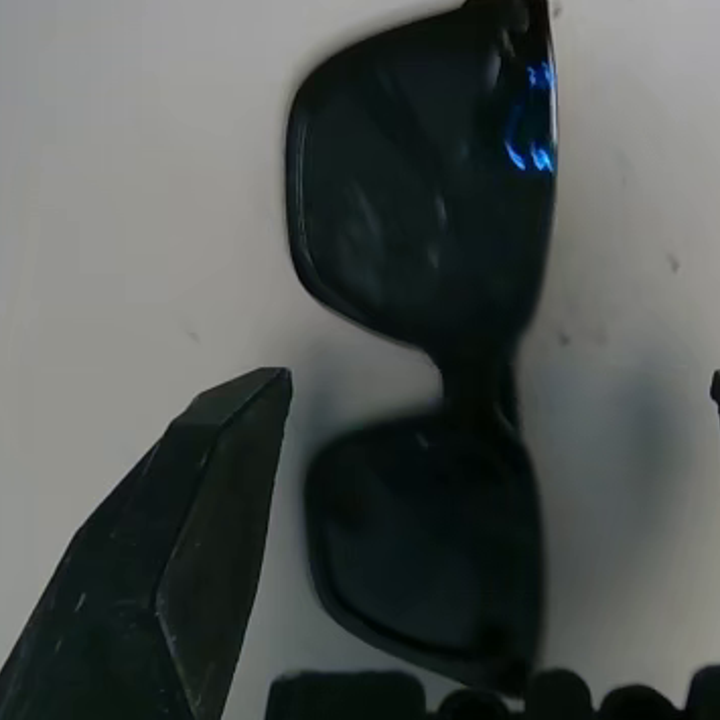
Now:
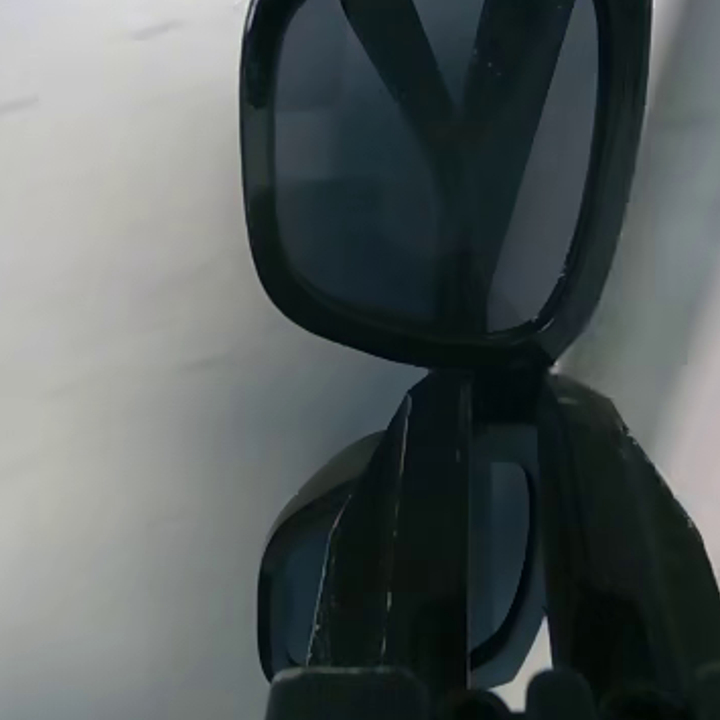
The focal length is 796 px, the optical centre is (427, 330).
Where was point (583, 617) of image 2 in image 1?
on the gripper
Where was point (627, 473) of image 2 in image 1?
on the gripper
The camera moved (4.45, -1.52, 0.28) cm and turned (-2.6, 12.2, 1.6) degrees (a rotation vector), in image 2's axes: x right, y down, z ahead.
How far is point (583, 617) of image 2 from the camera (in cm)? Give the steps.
Same point in image 1: it moves with the camera, so can't triangulate
Depth ~ 8.0 cm
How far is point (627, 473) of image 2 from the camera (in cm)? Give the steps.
Same point in image 1: it moves with the camera, so can't triangulate
Depth ~ 9.7 cm
